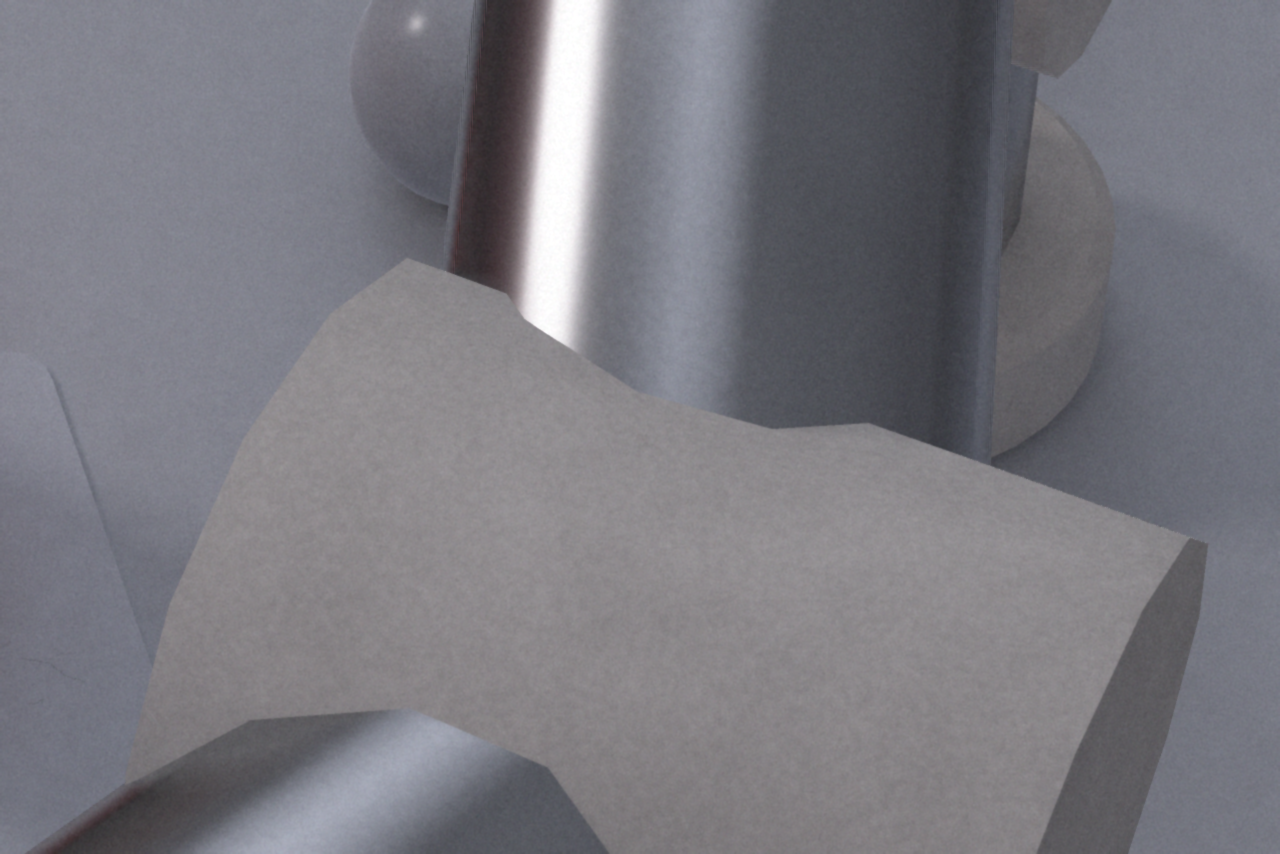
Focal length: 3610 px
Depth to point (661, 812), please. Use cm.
30.3 cm

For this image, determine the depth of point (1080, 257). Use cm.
72.4 cm

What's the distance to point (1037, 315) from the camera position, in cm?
71.4 cm

